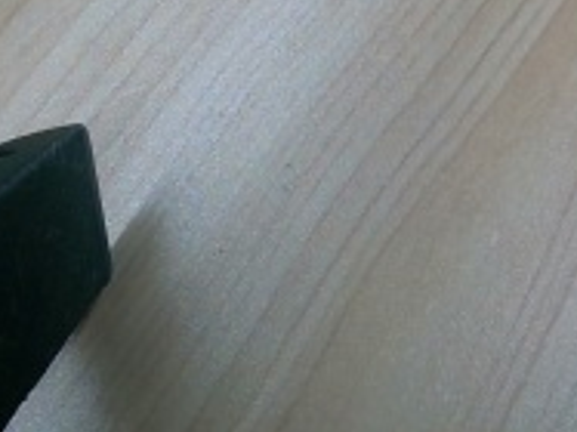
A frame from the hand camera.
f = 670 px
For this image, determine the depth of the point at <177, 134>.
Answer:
approx. 0.106 m
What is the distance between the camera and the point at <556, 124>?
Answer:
approx. 0.098 m
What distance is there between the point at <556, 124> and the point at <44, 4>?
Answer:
approx. 0.087 m
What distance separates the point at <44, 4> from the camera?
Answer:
approx. 0.117 m
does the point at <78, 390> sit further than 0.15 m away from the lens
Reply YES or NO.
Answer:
NO
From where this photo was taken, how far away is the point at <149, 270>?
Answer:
approx. 0.100 m
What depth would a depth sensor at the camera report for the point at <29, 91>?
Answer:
approx. 0.112 m
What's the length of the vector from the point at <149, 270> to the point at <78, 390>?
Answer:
approx. 0.018 m
